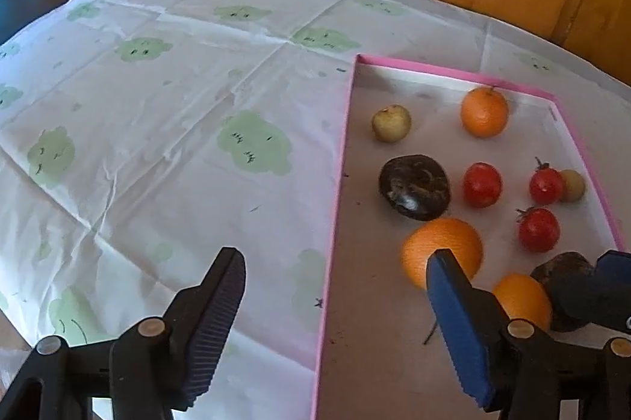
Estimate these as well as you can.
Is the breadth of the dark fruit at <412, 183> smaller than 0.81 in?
no
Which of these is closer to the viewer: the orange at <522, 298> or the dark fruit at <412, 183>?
orange
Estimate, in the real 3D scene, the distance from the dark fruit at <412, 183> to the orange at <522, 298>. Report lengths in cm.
8.6
